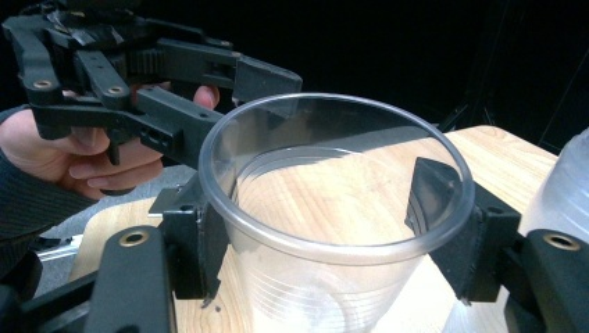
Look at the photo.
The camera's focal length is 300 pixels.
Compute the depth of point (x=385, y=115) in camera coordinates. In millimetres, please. Around 89 mm.
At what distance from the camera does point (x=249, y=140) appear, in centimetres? Depth: 8.8 cm.
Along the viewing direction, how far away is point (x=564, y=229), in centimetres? About 9.6 cm.
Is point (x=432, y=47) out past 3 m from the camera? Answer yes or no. no
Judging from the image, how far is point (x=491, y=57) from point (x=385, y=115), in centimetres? Around 134.9 cm.
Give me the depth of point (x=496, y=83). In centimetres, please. 122.8 cm from the camera.
